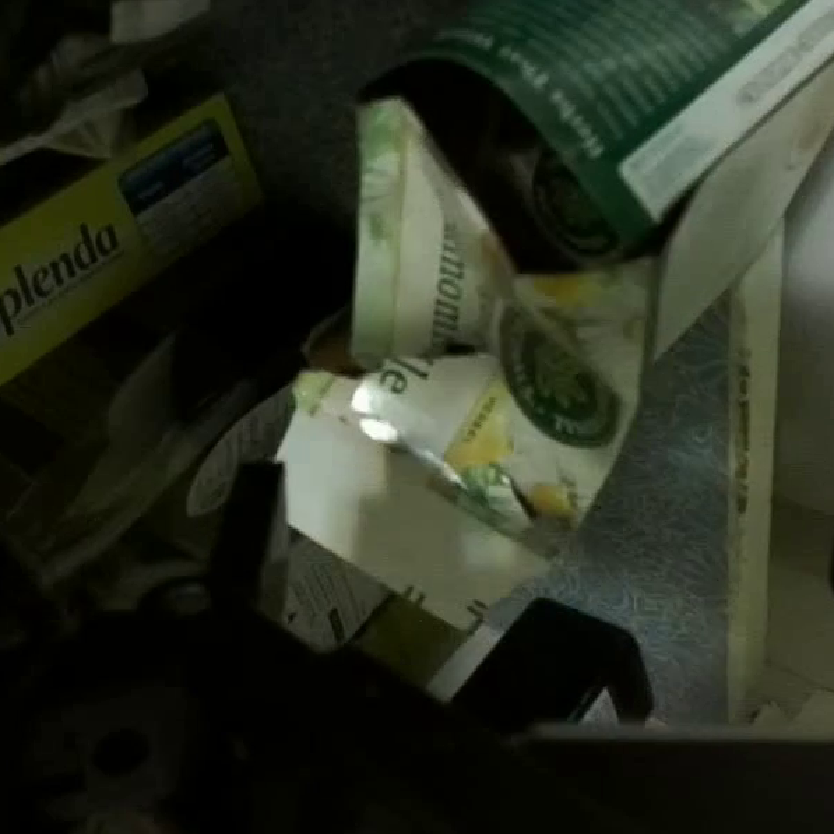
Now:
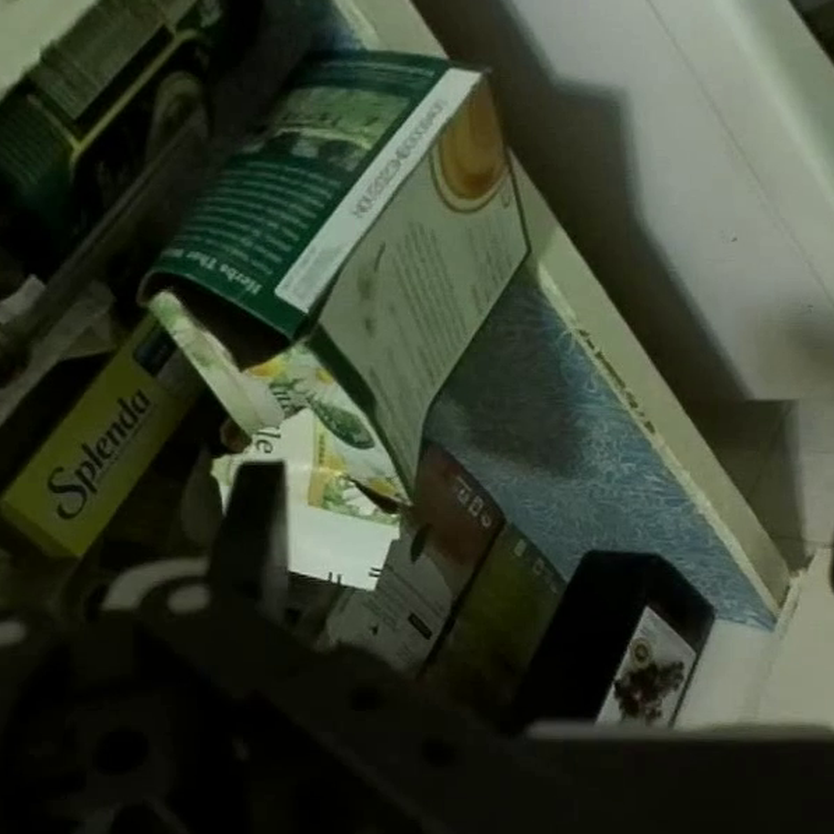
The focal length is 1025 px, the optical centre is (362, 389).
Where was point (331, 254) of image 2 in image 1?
[700, 147]
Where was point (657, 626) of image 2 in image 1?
[606, 711]
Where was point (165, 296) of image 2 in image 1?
[395, 108]
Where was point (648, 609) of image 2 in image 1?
[606, 691]
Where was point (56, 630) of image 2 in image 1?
on the gripper
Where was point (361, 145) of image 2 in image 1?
[751, 6]
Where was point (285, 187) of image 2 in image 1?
[648, 16]
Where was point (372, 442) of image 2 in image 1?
[602, 440]
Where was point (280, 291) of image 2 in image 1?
[626, 169]
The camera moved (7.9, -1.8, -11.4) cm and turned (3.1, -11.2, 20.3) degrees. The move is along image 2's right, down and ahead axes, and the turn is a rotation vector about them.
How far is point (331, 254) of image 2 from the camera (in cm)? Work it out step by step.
Same point in image 1: (700, 147)
Lens distortion: small
Corrected for the turn = (700, 147) rotated by (-3.1, 11.2, -20.3) degrees = (822, 42)
Shift in x = 822 - 331 = 491 px
Pixels from centre = 822 - 362 = 460 px
Depth = (focal length * move right - pixels from centre * move ahead) / shift = (1025 * 7.9 - 460 * (-11.4)) / 491 = (8097.5 - (-5244)) / 491 = 13341.5 / 491 = 27.2 cm
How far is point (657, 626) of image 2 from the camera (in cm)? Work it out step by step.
Same point in image 1: (606, 711)
Lens distortion: small
Corrected for the turn = (606, 711) rotated by (-3.1, 11.2, -20.3) degrees = (954, 648)
Shift in x = 954 - 657 = 297 px
Pixels from centre = 954 - 362 = 592 px
Depth = (focal length * move right - pixels from centre * move ahead) / shift = (1025 * 7.9 - 592 * (-11.4)) / 297 = (8097.5 - (-6748.8)) / 297 = 14846.3 / 297 = 50.0 cm
